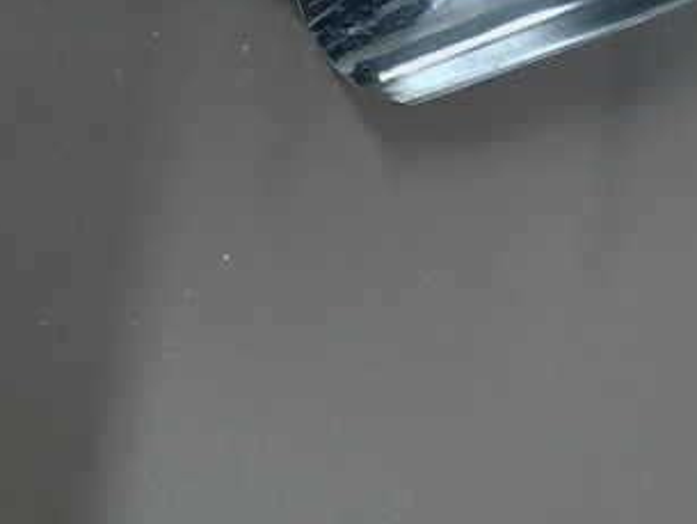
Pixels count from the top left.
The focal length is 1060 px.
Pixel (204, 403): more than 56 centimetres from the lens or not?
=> nope
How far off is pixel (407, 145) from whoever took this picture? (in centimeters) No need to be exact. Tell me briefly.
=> 33 centimetres.
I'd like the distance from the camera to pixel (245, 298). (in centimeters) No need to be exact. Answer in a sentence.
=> The camera is 33 centimetres from pixel (245, 298).
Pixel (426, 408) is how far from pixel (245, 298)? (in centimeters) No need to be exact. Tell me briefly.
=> 7 centimetres or so.
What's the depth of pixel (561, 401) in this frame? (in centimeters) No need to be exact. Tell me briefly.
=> About 33 centimetres.
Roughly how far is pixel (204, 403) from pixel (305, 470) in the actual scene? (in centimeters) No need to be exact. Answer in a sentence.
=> I get 4 centimetres.
